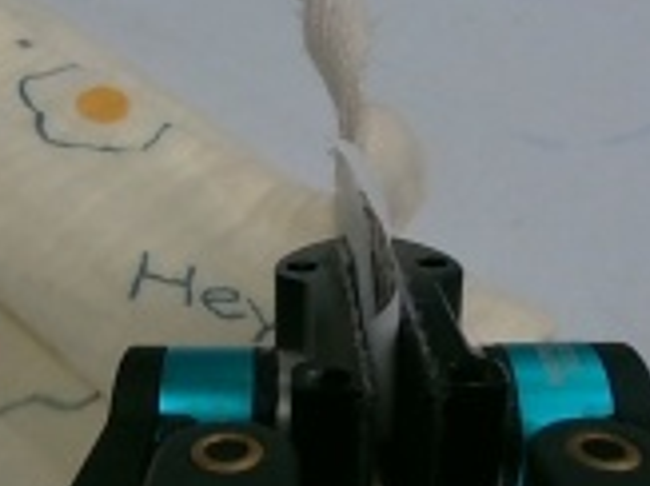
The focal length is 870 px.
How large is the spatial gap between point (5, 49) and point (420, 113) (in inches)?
3.84

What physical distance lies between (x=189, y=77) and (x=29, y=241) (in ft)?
0.264

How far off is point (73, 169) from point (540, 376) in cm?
10.2

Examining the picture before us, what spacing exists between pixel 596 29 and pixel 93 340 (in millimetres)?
171

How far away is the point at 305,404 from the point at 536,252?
0.122 meters

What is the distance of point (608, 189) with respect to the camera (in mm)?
205

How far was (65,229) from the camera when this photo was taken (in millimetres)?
147

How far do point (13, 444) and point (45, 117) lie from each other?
0.061 m

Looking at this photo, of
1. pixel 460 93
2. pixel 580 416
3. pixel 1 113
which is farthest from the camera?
pixel 460 93

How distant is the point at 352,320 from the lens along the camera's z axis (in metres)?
0.091

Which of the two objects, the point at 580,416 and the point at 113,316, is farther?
the point at 113,316

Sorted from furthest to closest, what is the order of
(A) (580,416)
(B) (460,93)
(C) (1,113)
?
(B) (460,93)
(C) (1,113)
(A) (580,416)

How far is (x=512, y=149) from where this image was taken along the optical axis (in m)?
0.210

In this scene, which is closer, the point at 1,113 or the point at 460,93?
the point at 1,113

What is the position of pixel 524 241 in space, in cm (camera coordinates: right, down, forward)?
(4.3, 0.0, 19.2)

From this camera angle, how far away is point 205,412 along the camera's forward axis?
0.080 m

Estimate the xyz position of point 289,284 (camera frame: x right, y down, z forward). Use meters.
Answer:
(-0.004, 0.005, 0.095)

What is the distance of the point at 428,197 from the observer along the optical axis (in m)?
0.197

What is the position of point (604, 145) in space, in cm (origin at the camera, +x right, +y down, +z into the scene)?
(6.7, -2.3, 21.4)

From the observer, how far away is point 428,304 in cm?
9.0

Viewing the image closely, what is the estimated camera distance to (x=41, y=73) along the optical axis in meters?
0.170

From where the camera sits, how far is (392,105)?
216 millimetres
